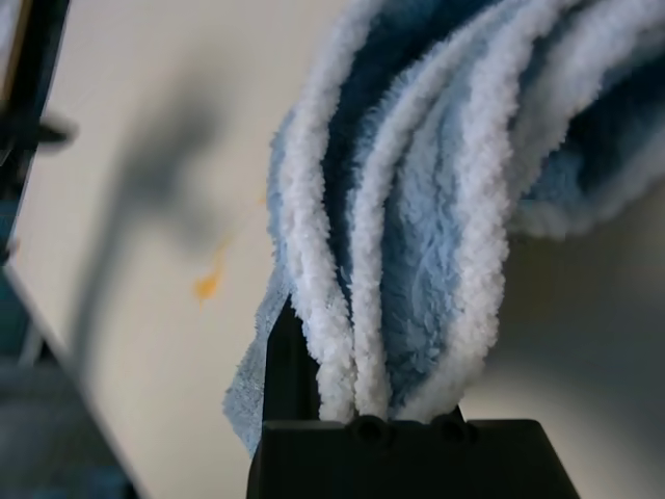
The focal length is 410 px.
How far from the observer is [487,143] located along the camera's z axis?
3.37 inches

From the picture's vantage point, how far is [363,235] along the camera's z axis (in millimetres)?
93

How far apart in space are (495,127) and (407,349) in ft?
0.172

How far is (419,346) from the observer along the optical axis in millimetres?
94

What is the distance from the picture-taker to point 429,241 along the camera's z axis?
0.310ft

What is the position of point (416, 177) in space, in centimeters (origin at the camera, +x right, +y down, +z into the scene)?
(2.1, -1.7, 9.5)

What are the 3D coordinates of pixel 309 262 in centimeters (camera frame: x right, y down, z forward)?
(-0.4, 0.3, 9.3)

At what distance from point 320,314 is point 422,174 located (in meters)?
0.040

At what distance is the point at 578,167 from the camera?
122 mm

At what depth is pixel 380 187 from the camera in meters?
0.095

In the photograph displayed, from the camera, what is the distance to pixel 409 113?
0.094 metres

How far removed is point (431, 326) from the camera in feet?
0.306

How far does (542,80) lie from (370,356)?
73mm

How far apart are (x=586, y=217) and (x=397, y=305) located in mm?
77
